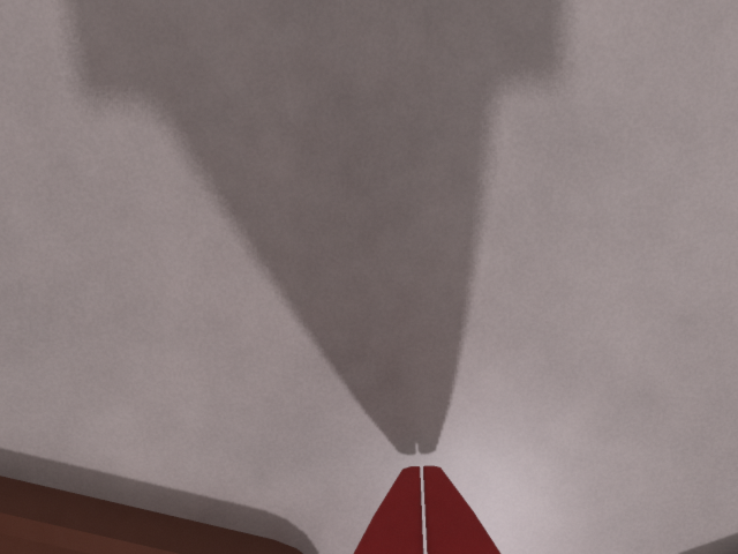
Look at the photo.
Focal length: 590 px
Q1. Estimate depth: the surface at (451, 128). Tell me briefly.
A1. The depth is 5.0 inches.

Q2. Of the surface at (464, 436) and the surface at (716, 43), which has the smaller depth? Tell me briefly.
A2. Looks like the surface at (716, 43).

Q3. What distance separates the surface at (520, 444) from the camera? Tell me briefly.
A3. Somewhere near 5.5 inches.

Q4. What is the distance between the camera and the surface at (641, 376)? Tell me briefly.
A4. It's 5.3 inches away.

